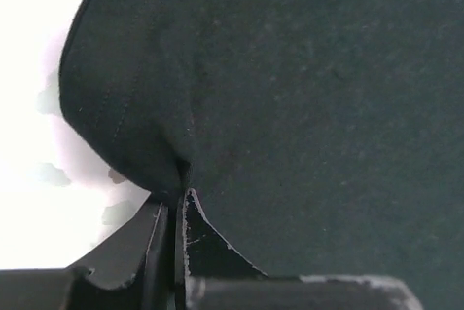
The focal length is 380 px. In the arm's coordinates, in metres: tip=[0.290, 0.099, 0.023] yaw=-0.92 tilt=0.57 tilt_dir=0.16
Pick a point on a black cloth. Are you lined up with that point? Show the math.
Black cloth: at (283, 55)
Spot straight below the gripper: (169, 182)
Offset right in the picture ~ 0.049 m
Offset up in the picture ~ 0.049 m
Picture right, in the arm's axes = (cos(yaw), sin(yaw)) = (cos(-0.92), sin(-0.92)) = (0.606, -0.796)
Picture up, in the arm's axes = (-sin(yaw), cos(yaw)) = (0.796, 0.606)
Move = offset right * picture right + offset up * picture up = 0.049 * (0.606, -0.796) + 0.049 * (0.796, 0.606) = (0.069, -0.009) m
Goal = tip + move = (0.290, 0.099) + (0.069, -0.009) = (0.359, 0.090) m
Length of the move = sqrt(0.069**2 + (-0.009)**2) = 0.070 m
Lined up (within 0.02 m)? 0.070 >= 0.02, so no
